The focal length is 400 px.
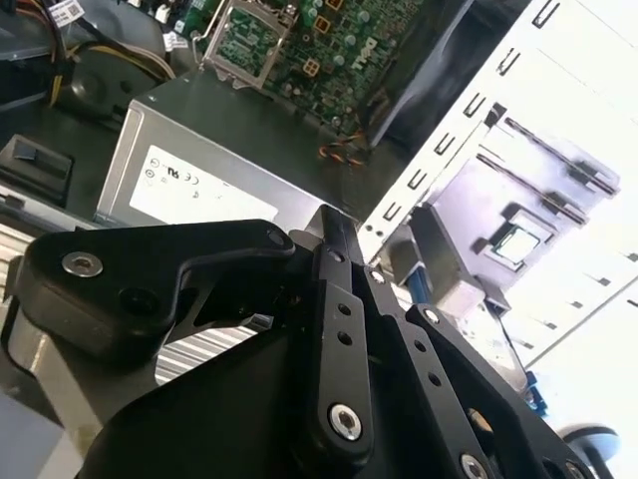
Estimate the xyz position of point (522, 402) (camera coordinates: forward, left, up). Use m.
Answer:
(0.089, -0.047, -0.037)

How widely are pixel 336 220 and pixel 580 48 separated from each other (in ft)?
1.027

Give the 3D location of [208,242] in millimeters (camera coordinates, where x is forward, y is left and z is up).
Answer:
(95, 26, -1)

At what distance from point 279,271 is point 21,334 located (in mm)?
58

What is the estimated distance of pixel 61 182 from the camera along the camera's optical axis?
22.7cm

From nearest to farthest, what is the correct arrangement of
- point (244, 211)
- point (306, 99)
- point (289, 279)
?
point (289, 279)
point (244, 211)
point (306, 99)

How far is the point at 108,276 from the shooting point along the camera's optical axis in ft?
0.233

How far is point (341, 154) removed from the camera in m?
0.303

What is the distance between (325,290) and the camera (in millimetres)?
95

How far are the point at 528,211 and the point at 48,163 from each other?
40.2 cm

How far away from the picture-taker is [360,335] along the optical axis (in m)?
0.085

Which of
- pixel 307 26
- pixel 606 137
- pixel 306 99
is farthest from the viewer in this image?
pixel 606 137

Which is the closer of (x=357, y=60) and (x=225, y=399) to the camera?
(x=225, y=399)

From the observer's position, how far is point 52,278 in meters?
0.065

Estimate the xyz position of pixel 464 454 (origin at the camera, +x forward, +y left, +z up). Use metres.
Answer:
(0.065, -0.024, -0.036)

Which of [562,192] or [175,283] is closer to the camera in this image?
[175,283]

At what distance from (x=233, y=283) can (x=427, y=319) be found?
5.4cm

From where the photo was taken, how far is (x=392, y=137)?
0.213 m

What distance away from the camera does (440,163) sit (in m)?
0.201

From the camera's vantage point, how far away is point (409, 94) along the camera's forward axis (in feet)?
0.653

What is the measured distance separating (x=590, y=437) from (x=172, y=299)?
2401mm

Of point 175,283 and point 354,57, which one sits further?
point 354,57

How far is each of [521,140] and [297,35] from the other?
0.715 ft
